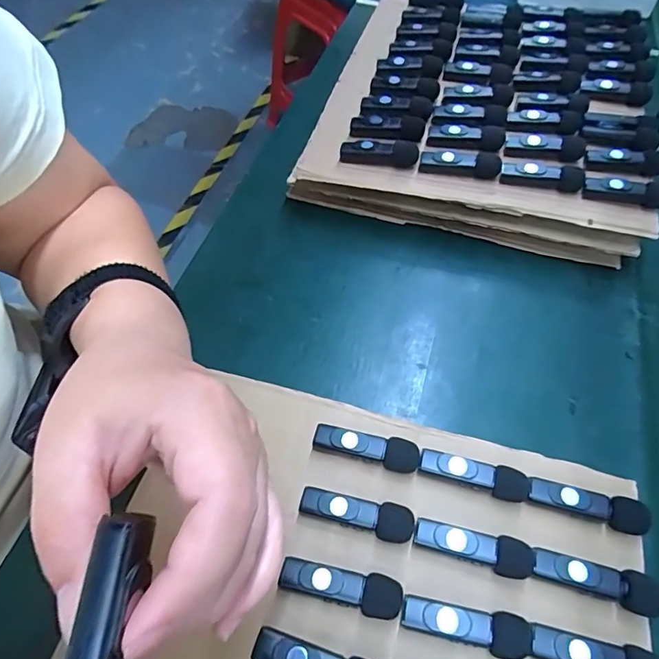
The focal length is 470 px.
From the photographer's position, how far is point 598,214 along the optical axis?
1.136 ft

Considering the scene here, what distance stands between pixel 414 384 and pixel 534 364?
0.299 feet

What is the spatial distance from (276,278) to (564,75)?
1.098ft

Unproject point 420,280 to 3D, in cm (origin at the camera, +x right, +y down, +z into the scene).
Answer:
(7.5, -4.0, 37.8)

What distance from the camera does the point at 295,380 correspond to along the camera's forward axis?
1.088ft

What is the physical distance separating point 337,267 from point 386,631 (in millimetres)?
251

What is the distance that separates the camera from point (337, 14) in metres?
1.111

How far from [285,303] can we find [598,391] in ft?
0.779

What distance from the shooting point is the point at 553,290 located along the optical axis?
14.48 inches

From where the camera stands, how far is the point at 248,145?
156.3 cm

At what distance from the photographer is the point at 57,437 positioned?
6.46 inches

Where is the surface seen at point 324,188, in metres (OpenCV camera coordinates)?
(-0.004, -0.121, 0.398)

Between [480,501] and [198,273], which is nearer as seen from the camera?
[480,501]

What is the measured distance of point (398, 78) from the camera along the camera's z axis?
1.404ft

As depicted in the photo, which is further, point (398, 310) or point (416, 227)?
point (416, 227)

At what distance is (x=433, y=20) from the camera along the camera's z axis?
1.607 ft

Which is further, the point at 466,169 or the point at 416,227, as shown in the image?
the point at 416,227

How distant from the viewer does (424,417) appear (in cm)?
31.6

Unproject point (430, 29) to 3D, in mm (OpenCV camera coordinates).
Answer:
(109, -321, 479)

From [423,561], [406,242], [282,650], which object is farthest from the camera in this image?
[406,242]

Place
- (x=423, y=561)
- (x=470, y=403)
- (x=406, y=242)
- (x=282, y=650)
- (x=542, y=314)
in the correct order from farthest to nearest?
(x=406, y=242), (x=542, y=314), (x=470, y=403), (x=423, y=561), (x=282, y=650)

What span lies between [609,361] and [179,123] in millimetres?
1632

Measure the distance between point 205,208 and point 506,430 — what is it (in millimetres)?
1294
